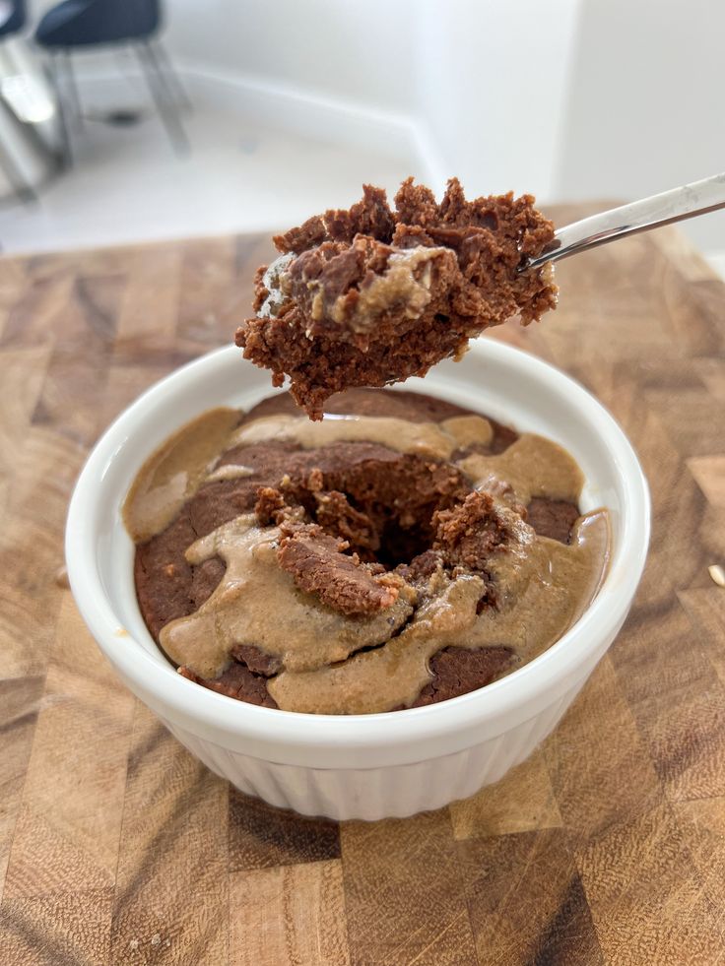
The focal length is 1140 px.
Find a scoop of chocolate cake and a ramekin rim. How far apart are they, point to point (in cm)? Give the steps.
Scoop of chocolate cake: pixel (393, 288), depth ≈ 17.3 cm
Ramekin rim: pixel (381, 722), depth ≈ 16.9 cm
Offset across the image ≈ 6.5 cm
Depth offset = 17.3 − 16.9 = 0.4 cm
Distance = √(offset across the image² + depth offset²) = √(6.5² + 0.4²) = 6.5 cm
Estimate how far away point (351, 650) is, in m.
0.183
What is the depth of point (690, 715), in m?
0.206
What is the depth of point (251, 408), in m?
0.231
